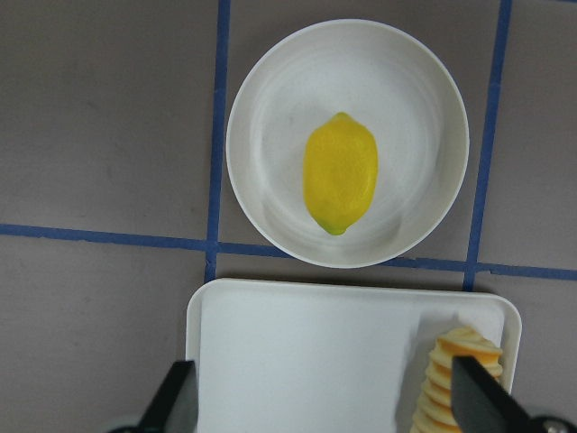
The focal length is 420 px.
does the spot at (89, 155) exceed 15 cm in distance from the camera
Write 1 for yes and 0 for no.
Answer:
1
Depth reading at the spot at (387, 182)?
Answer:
about 36.4 cm
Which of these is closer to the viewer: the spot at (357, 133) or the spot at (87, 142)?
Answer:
the spot at (357, 133)
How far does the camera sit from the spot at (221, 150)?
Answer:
about 36.1 cm
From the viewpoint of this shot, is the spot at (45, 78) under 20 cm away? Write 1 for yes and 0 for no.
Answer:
0
